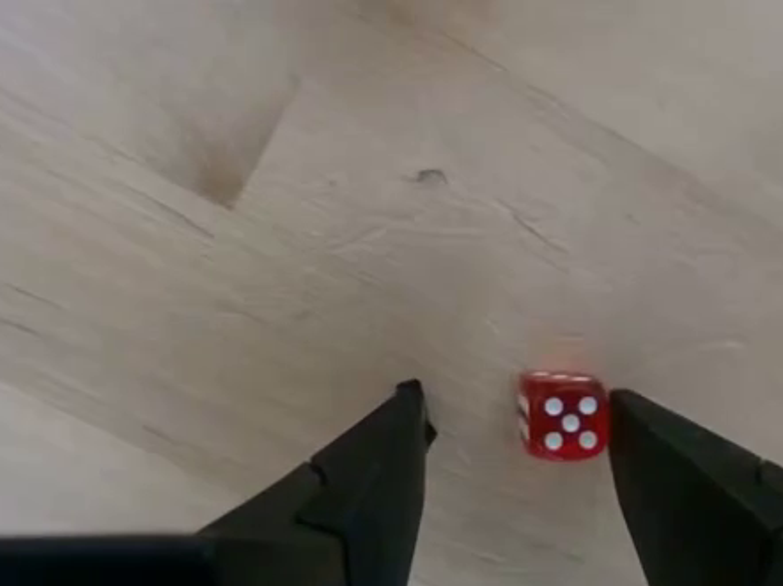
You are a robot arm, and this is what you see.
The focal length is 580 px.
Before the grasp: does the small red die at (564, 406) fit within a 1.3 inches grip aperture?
Yes.
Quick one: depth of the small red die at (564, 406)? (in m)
0.10 metres.
